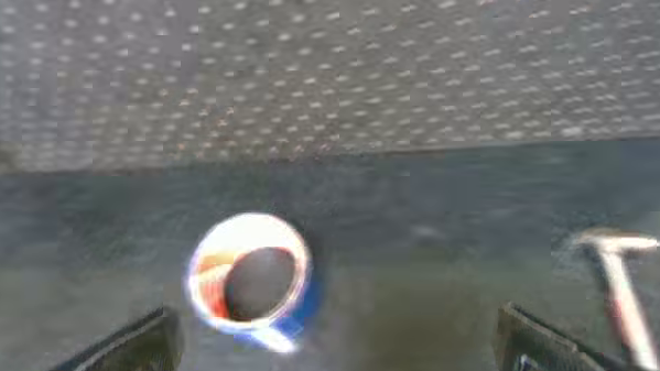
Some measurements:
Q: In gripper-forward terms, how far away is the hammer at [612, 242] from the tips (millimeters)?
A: about 156 millimeters
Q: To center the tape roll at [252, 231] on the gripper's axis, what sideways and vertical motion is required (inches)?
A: left 2.8 inches, down 3.4 inches
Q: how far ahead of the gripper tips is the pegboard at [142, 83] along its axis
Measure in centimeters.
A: about 23.9 centimeters
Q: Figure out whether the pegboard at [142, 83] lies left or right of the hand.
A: left
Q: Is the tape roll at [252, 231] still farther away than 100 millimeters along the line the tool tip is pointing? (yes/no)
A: yes
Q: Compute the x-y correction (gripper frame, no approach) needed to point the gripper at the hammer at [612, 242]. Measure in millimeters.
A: right 206 millimeters, down 83 millimeters
